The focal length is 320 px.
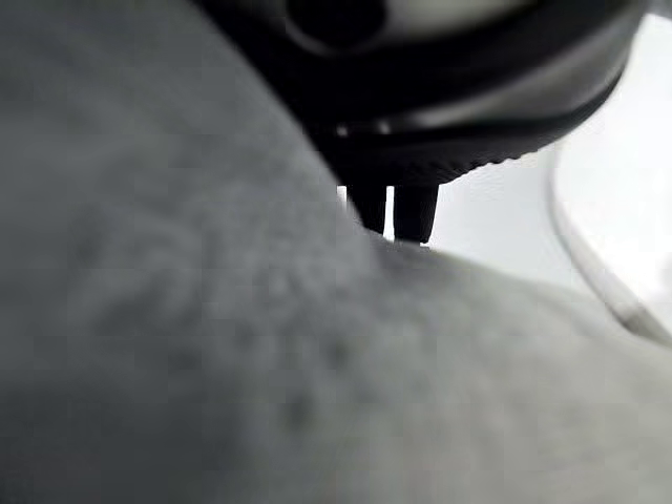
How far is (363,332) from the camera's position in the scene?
0.243 ft

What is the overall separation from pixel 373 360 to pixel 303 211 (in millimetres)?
40

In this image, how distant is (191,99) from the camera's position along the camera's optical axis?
6.3 cm

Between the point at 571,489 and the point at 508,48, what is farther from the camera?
the point at 571,489

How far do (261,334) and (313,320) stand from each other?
1.2 centimetres

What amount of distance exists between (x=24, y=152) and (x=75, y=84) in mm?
15

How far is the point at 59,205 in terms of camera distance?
0.052 meters

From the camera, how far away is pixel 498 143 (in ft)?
0.198

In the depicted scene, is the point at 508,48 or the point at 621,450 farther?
the point at 621,450

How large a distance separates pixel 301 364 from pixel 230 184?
41mm

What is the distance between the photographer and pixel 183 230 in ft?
0.203

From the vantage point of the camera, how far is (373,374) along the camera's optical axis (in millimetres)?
69

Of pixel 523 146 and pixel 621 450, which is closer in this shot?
pixel 523 146

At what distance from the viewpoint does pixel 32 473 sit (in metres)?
0.045

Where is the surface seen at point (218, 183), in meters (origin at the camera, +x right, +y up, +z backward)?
(-0.025, 0.017, -0.068)

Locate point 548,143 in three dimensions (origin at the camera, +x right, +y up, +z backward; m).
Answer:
(0.044, 0.025, -0.066)

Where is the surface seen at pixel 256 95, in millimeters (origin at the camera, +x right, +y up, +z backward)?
(-17, 35, -67)

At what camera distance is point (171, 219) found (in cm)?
6.1

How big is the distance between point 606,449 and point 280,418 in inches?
3.56

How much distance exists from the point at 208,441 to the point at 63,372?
0.025 meters

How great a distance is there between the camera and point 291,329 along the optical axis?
0.066 metres
